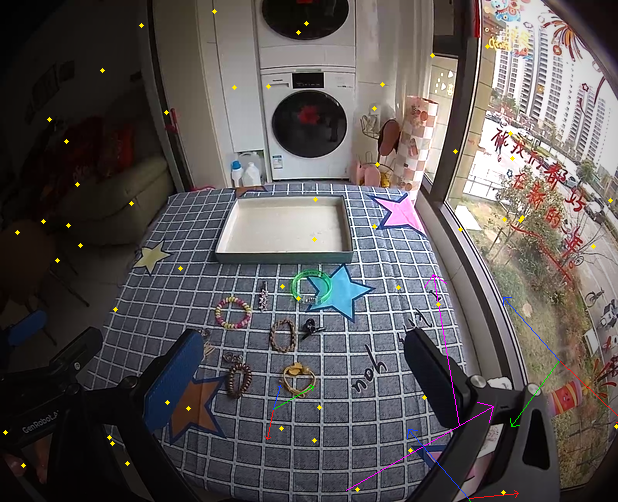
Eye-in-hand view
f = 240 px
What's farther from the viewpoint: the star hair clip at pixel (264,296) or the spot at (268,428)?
The star hair clip at pixel (264,296).

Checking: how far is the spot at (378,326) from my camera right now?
39.6 cm.

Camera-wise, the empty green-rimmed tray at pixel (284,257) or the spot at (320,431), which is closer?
The spot at (320,431).

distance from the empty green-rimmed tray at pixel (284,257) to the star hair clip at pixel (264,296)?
9.2 cm.

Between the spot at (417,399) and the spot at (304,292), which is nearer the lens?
The spot at (417,399).

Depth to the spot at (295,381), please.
34.1 cm.

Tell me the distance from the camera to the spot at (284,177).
171.9 cm.

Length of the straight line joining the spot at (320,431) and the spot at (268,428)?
7.8 cm.

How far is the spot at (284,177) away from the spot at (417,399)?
169.4 cm.

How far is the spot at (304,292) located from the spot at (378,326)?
15.3 cm.

